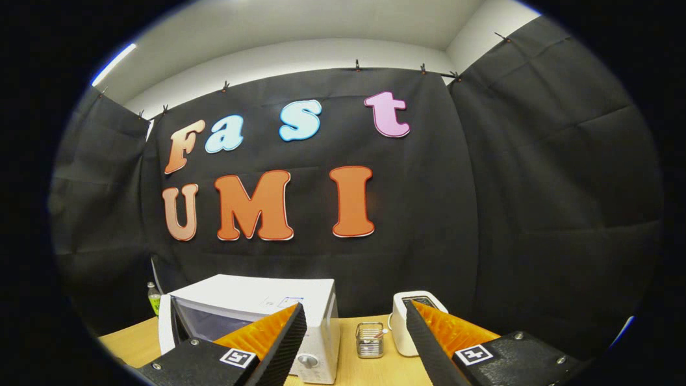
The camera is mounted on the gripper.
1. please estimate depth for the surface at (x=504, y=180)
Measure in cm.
67.6 cm
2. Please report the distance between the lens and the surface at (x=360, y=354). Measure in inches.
15.6 in
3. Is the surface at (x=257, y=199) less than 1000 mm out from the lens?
Yes
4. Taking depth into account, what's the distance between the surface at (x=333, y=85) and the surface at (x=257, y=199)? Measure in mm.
720 mm
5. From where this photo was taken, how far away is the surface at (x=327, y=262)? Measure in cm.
75.4 cm
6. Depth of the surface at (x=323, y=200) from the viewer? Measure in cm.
80.2 cm
